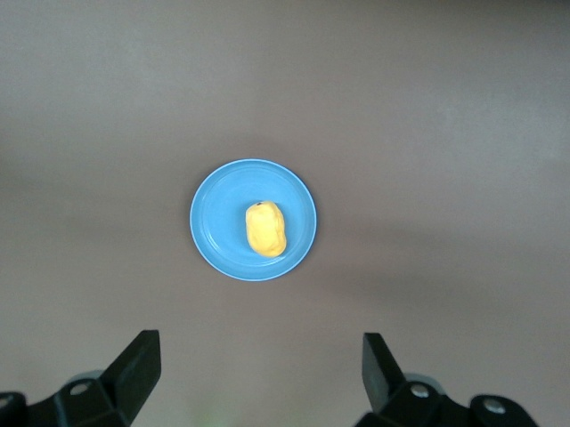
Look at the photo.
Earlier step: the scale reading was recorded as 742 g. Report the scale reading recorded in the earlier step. 742 g
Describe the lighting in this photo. Soft, slightly dim lighting
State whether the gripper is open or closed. The gripper is open.
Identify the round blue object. It is a plate.
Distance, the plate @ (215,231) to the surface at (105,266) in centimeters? 20.2
